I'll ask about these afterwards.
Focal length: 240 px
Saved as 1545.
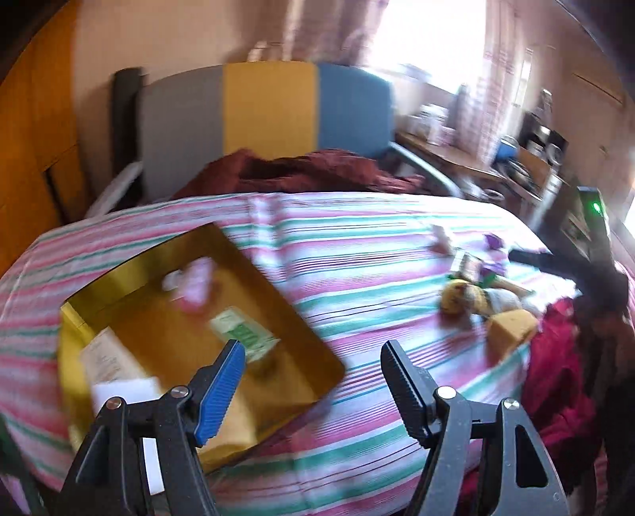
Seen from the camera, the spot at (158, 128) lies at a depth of 69.7 centimeters.
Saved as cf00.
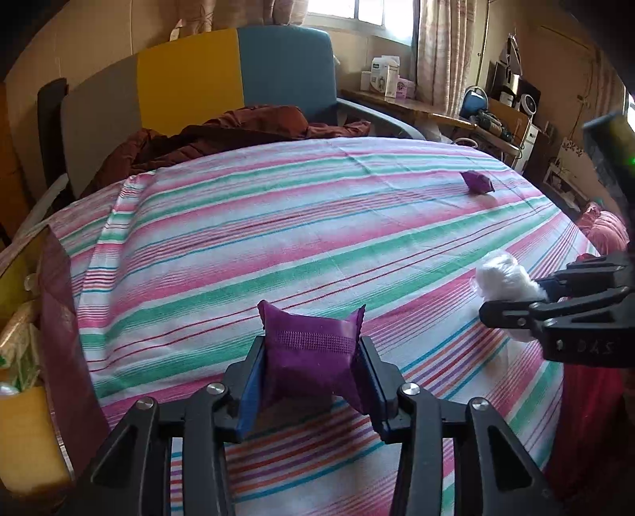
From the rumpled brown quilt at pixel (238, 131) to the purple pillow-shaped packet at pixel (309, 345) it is 45.8 centimeters.
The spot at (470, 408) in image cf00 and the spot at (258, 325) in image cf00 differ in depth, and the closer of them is the spot at (470, 408) in image cf00.
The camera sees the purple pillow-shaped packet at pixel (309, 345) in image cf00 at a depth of 10.1 centimeters.
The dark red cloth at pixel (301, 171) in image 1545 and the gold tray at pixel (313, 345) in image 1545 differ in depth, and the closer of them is the gold tray.
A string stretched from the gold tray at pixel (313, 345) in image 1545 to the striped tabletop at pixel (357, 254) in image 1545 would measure 19.7 centimeters.
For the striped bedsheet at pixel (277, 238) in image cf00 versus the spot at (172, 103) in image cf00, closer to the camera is the striped bedsheet at pixel (277, 238) in image cf00.
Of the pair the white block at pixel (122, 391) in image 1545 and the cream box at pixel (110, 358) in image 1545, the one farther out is the cream box.
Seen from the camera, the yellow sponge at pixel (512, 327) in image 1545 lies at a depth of 23.6 centimeters.
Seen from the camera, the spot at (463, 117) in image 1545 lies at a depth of 110.8 centimeters.
